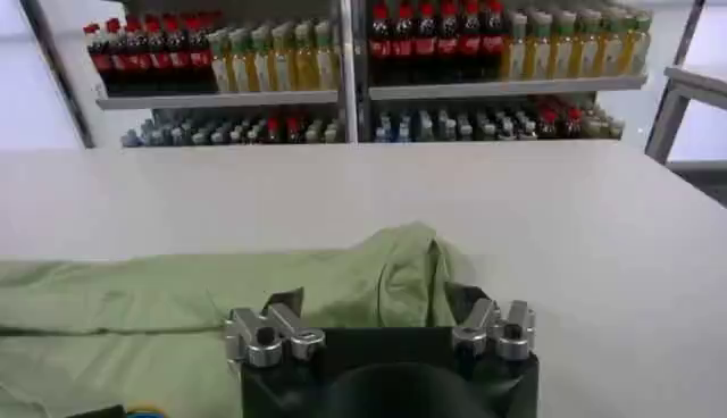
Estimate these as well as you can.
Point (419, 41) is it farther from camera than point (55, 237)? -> yep
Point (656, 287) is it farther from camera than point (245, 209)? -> nope
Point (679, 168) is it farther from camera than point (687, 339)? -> yep
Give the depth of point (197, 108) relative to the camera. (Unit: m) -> 1.566 m
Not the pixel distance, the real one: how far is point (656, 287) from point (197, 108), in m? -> 1.658 m
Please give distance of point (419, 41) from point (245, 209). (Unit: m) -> 0.982 m
